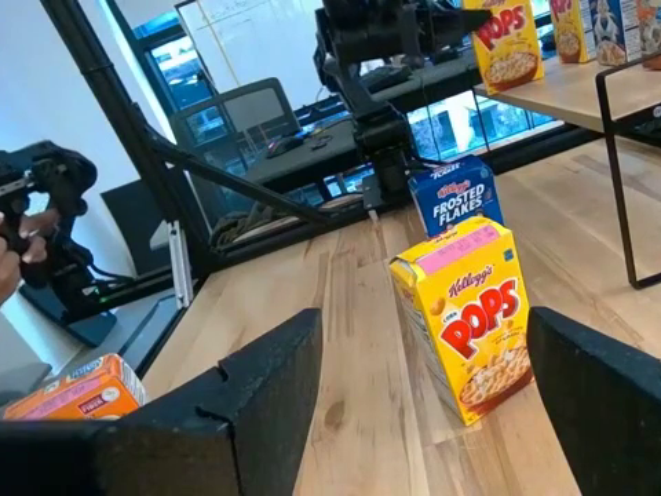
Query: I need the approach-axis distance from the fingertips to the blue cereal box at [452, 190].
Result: 31.4 cm
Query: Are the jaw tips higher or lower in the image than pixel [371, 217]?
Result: lower
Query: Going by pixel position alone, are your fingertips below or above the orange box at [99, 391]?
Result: above
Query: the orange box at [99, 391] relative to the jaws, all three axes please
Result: left: 19.3 cm, down: 12.6 cm and forward: 13.3 cm
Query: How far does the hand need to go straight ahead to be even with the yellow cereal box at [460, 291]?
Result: 15.3 cm
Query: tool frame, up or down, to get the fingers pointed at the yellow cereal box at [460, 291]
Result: down
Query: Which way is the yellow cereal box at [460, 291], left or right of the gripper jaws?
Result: right
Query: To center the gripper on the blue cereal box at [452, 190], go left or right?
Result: right
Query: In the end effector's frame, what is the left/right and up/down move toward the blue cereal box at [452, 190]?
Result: right: 4.8 cm and down: 4.0 cm
